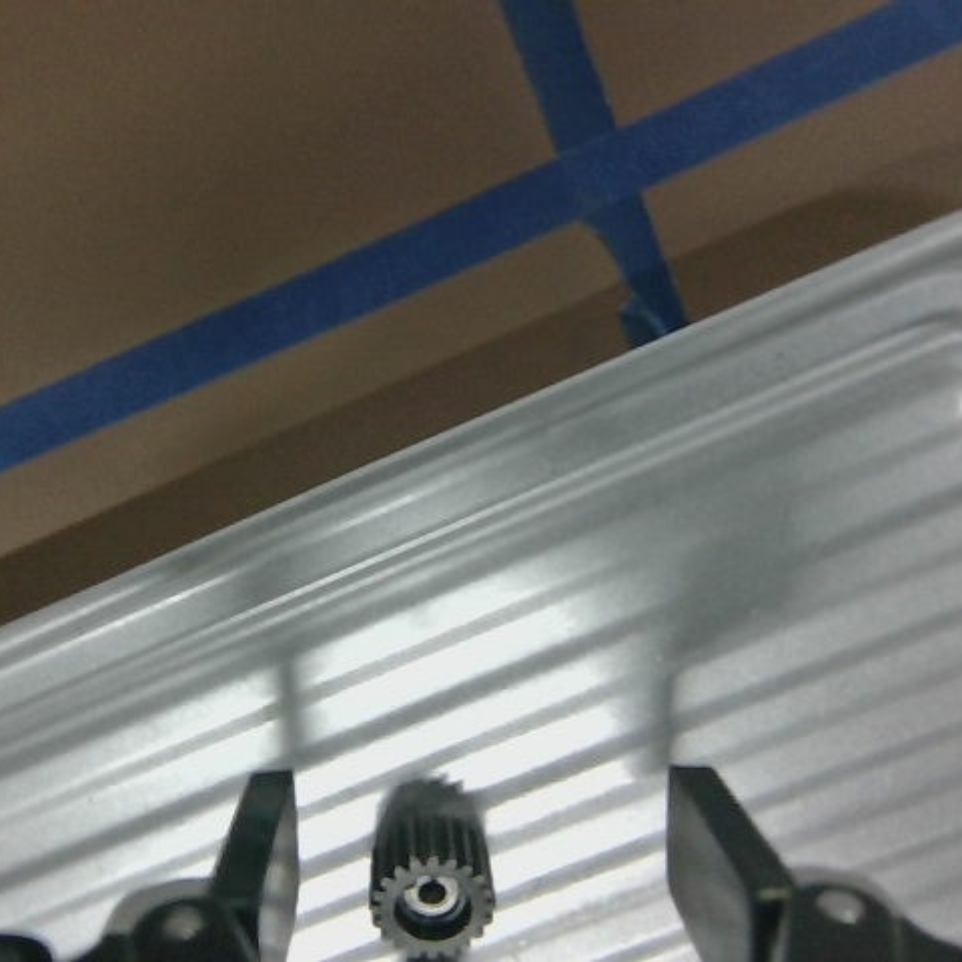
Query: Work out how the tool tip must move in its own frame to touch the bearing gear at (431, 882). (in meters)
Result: 0.008 left, 0.012 down, 0.000 forward
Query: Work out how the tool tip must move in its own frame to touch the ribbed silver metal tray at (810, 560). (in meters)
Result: 0.056 right, 0.044 up, 0.003 forward
